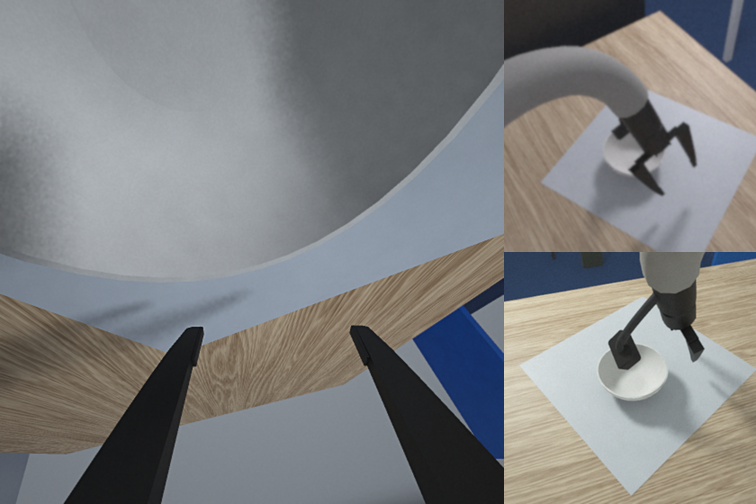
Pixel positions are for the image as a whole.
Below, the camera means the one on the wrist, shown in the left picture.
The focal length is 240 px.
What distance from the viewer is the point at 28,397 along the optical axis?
0.270 meters

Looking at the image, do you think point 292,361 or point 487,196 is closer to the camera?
point 487,196

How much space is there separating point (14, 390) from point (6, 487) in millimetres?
586

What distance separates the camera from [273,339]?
0.298 m

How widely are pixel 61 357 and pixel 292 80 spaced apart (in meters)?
0.272

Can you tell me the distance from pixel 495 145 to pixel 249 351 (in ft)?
0.967

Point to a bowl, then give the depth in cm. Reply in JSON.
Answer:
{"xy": [223, 124], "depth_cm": 9.1}

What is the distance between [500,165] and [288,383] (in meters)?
0.536

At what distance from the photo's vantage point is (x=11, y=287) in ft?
0.448

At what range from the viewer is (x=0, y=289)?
0.445 ft

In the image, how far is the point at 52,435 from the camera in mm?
429

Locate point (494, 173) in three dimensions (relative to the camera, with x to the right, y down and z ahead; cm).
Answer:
(15.2, -4.9, 15.3)

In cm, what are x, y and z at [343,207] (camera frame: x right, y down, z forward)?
(3.2, -1.6, 8.5)

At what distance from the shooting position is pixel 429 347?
5.360 ft

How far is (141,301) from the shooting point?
175mm

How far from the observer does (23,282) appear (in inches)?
5.33

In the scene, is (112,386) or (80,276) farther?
(112,386)

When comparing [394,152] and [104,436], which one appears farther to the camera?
[104,436]
